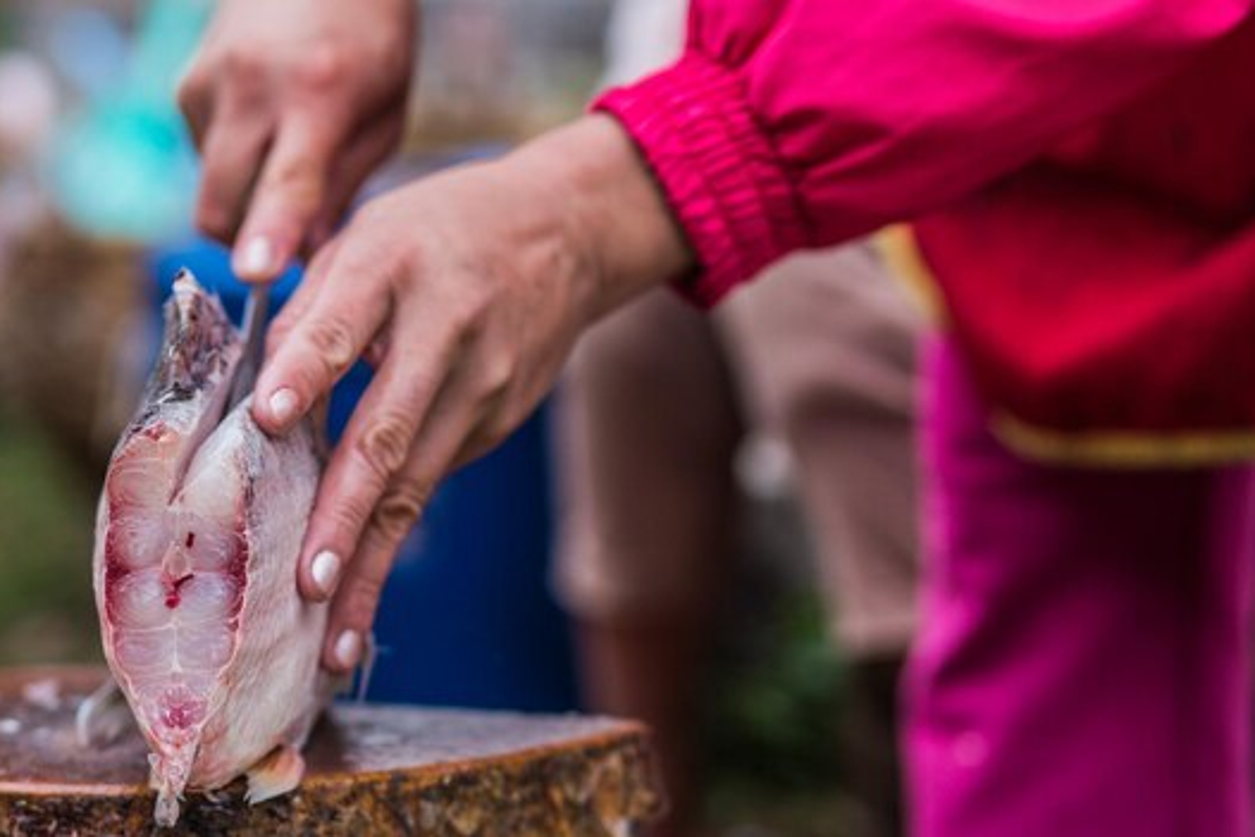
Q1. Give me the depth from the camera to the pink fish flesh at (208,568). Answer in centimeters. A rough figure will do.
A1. 95 cm

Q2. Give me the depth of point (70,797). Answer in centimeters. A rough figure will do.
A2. 97 cm

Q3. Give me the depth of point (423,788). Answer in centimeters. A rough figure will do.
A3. 100 cm

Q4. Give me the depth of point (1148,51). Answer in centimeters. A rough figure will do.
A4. 103 cm

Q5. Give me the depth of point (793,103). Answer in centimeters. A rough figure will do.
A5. 104 cm

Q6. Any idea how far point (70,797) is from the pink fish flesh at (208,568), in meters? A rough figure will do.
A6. 0.09 m

